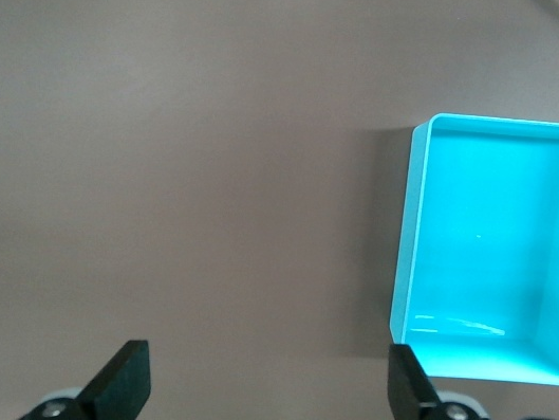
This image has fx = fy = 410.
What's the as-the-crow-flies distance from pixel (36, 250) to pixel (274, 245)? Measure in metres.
Somewhere around 0.345 metres.
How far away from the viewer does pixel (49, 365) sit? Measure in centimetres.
I'd estimate 63.6 centimetres.
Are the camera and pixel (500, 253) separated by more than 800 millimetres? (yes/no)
no
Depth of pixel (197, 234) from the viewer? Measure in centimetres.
It's 59.0 centimetres away.
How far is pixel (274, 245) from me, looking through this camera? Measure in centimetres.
Estimated at 58.8 centimetres.
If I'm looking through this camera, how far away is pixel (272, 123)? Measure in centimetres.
Roughly 55.9 centimetres from the viewpoint.
